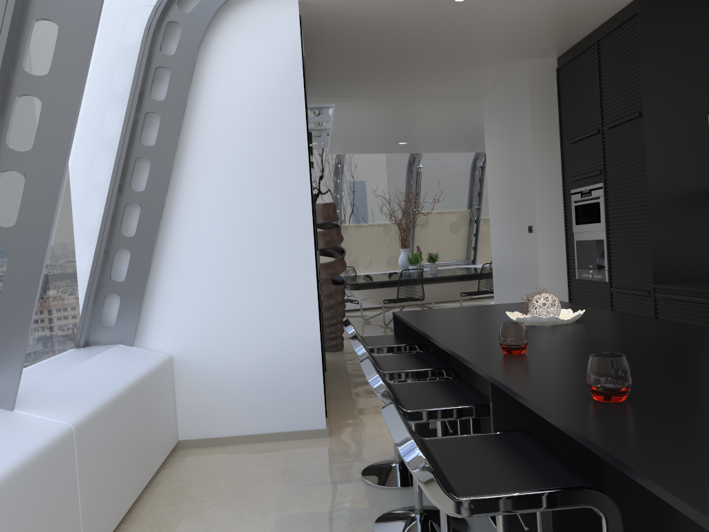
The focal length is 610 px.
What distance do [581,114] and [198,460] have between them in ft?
13.6

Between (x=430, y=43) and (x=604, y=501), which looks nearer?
(x=604, y=501)

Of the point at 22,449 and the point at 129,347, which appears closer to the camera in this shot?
the point at 22,449

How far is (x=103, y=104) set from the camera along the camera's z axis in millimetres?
3393

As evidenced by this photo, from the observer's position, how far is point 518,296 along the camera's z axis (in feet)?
20.9

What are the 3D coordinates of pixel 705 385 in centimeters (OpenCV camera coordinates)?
(86, 29, 151)

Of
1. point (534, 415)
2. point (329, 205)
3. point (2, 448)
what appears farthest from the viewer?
point (329, 205)

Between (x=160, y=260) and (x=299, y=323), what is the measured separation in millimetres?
995

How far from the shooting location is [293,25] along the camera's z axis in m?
4.04

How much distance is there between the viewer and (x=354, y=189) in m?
12.2

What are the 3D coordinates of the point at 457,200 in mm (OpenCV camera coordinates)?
(2179, -1387, 13012)

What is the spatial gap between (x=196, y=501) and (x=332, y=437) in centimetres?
115

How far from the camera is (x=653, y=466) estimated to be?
1.02 meters

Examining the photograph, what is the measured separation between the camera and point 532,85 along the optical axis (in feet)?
18.8

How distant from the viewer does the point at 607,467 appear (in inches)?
70.3

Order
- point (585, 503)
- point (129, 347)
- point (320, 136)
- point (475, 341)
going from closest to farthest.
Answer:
point (585, 503), point (475, 341), point (129, 347), point (320, 136)

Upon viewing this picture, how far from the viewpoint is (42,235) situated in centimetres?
236

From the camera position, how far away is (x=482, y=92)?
22.6 feet

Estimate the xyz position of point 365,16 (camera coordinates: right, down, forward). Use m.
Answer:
(0.08, -1.79, 4.41)

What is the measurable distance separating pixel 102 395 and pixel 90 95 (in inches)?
60.7

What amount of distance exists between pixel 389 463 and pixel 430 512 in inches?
26.2

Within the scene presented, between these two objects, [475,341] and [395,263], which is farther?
[395,263]

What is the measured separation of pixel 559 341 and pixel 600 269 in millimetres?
3159
